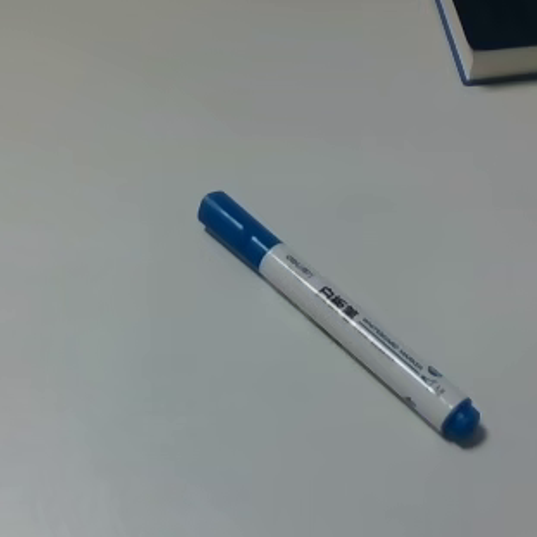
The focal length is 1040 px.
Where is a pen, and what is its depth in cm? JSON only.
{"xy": [365, 337], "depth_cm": 37.9}
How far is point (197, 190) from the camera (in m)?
0.432
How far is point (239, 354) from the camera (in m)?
0.391
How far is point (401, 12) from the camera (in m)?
0.490
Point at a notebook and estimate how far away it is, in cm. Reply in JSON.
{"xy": [534, 4], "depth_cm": 47.6}
